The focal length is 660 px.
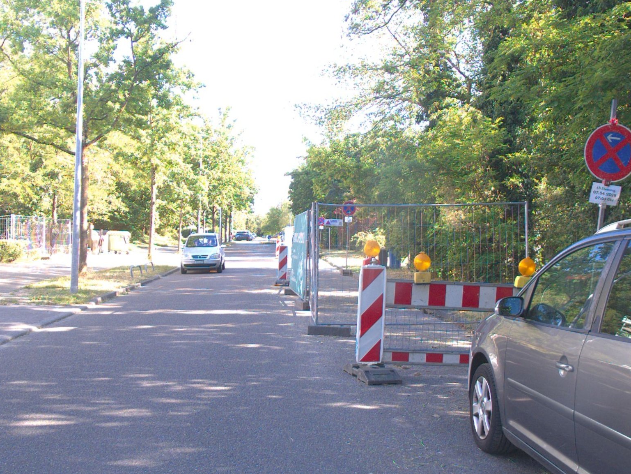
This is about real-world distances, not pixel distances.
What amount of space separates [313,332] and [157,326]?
106 inches

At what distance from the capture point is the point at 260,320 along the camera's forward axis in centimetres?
1189

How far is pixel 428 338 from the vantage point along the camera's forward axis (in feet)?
33.8

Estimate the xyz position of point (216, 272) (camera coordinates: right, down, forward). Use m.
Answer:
(-4.08, 1.39, 27.21)

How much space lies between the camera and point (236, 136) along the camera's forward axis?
251 ft

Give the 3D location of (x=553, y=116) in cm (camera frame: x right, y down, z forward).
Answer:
(289, -139, 815)

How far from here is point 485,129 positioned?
1477 cm

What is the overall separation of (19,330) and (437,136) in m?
12.1

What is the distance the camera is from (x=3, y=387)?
22.1ft

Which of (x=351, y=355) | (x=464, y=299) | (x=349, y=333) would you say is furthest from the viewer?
(x=349, y=333)

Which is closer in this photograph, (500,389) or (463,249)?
(500,389)

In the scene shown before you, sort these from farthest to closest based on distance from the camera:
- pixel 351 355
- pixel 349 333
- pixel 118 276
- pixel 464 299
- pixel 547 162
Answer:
pixel 118 276 > pixel 547 162 > pixel 349 333 > pixel 351 355 > pixel 464 299

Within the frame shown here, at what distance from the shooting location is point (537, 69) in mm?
10139

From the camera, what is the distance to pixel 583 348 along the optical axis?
356 cm

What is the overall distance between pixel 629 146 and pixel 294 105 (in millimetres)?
18790

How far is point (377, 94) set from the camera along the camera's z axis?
69.3ft

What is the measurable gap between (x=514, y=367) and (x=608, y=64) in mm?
5243

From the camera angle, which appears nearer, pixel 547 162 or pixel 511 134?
pixel 547 162

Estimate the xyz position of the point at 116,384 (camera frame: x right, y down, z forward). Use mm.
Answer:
(-2035, 1440, 6734)

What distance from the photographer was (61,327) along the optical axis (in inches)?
440

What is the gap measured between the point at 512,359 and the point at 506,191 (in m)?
12.3

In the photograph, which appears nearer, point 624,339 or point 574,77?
point 624,339

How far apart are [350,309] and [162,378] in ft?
24.5
